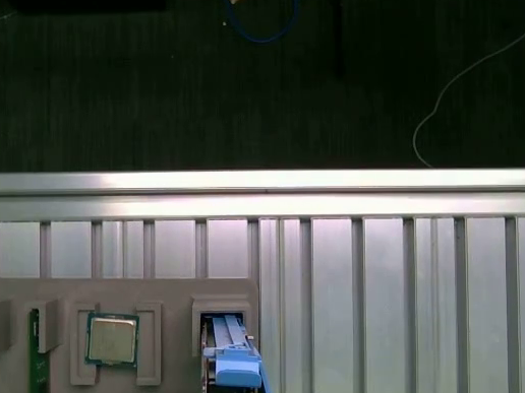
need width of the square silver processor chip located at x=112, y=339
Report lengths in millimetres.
approximately 37 mm
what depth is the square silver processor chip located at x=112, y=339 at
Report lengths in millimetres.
approximately 283 mm
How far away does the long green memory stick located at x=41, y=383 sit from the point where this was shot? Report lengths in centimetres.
approximately 28.1 cm
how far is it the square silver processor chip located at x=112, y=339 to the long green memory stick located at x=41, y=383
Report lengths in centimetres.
approximately 5.9 cm
